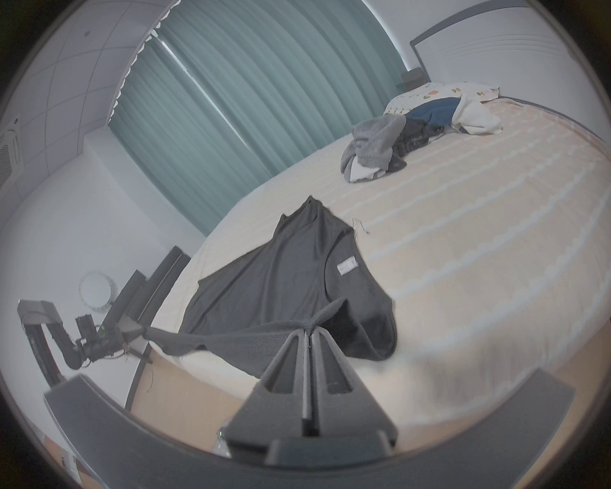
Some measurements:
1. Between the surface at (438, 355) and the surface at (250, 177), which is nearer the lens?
surface at (438, 355)
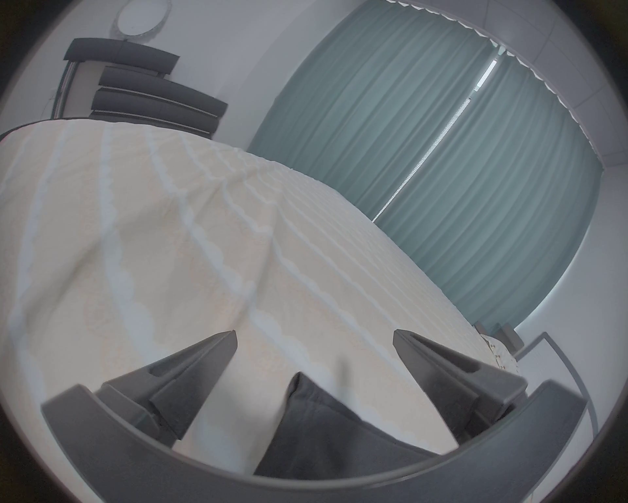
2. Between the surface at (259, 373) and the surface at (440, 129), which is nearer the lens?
surface at (259, 373)
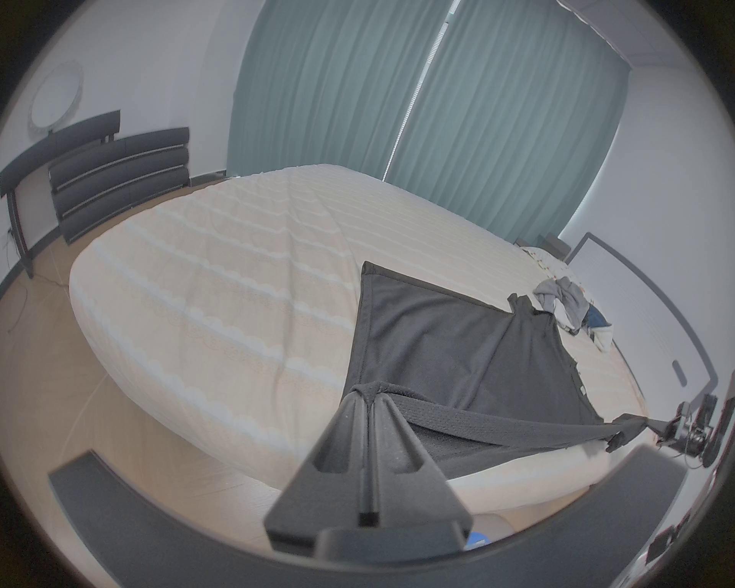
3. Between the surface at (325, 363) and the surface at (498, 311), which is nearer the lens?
surface at (325, 363)
